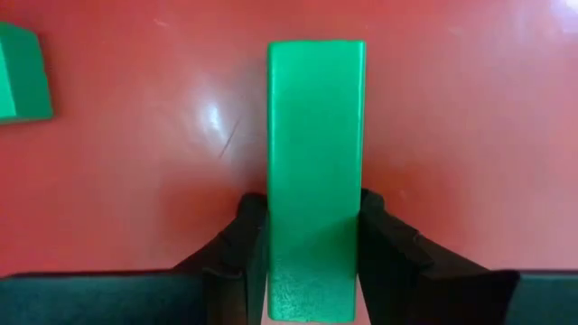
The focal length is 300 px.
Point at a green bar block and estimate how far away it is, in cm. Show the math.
Position in the image: (316, 68)
Edge pixels: (268, 181), (360, 181)
Size in pixels = 360 - 268 = 92 px
Actual size: about 2.8 cm
Depth = focal length * actual size / size in pixels = 300 * 2.8 / 92 = 9.1 cm
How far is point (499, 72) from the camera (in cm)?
10.6
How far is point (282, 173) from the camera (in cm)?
9.0
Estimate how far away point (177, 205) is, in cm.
11.5
